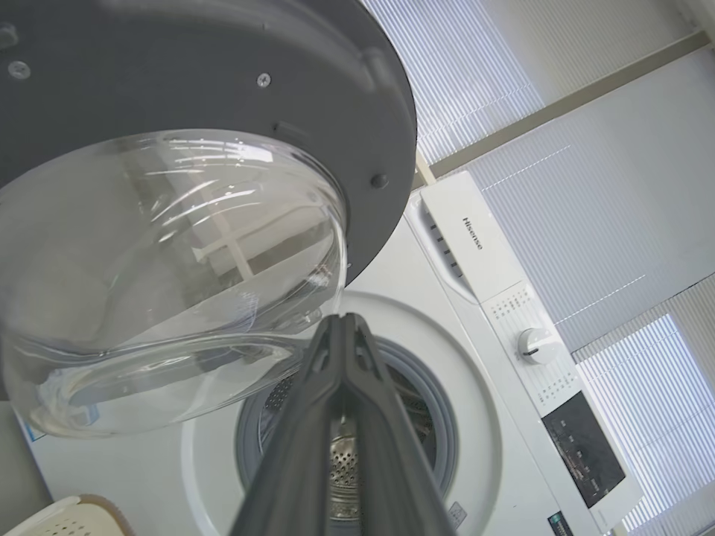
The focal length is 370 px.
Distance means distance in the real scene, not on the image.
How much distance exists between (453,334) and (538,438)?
178 millimetres

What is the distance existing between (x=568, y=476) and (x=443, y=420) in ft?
0.59

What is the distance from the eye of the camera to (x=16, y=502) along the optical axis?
0.49 meters

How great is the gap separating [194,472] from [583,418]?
55.0cm

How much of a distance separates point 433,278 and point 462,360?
120mm

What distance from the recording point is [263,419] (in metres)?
0.52

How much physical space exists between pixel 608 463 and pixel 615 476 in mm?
19

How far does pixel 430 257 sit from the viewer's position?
20.55 inches

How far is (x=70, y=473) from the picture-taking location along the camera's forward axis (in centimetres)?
51.7

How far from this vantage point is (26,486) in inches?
20.15

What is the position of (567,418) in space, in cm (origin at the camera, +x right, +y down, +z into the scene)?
(28.4, 20.5, 49.7)

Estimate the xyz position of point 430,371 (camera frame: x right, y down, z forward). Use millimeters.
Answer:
(101, 145, 511)

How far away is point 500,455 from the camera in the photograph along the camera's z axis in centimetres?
49.5

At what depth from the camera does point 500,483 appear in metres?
0.49

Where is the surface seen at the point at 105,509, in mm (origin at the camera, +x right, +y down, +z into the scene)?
(-341, 328, 477)

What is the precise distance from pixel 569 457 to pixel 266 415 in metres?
0.42

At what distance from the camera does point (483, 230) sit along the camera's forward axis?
53.1cm

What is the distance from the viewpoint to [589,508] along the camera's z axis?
0.48 metres
